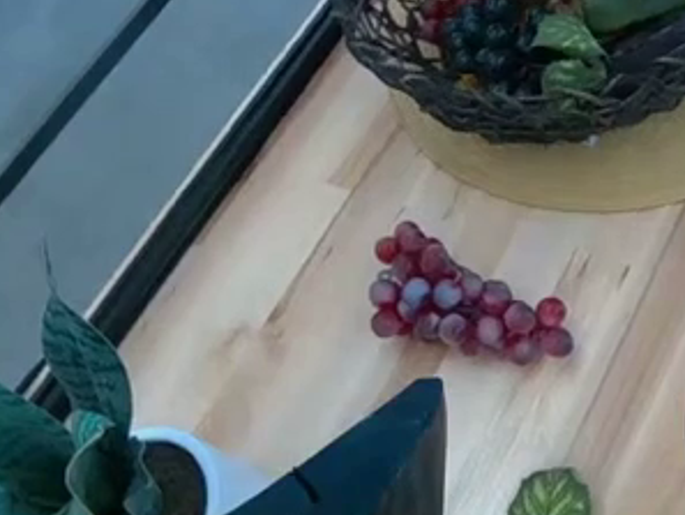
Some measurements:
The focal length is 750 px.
Need the farther of the surface at x=157, y=271 and the surface at x=642, y=292 from the camera. Tell me briefly.
The surface at x=157, y=271, by depth.
Need the farther of the surface at x=151, y=336 and the surface at x=169, y=172 from the camera. Tell me briefly.
The surface at x=169, y=172, by depth.
Need the farther of the surface at x=42, y=202 and the surface at x=453, y=296 from the camera. Tell me briefly.
The surface at x=42, y=202, by depth.
How far would I have to move to get from the surface at x=42, y=202 to the surface at x=241, y=91 in a straight line? Use millimetres. Tell me briefly.
Looks like 540 mm.
